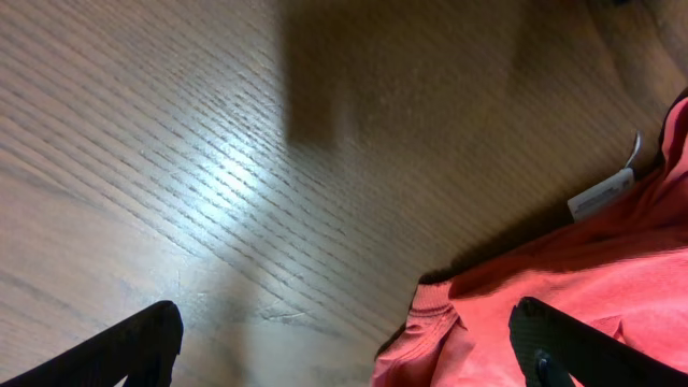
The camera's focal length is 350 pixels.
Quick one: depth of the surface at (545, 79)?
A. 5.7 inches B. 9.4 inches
A
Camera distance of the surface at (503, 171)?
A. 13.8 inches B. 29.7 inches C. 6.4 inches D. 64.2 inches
C
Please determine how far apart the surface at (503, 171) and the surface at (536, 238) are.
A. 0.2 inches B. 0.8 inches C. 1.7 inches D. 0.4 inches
C
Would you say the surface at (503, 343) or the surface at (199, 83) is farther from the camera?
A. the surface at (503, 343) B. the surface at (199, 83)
A
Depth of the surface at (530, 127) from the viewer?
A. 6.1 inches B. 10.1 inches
A
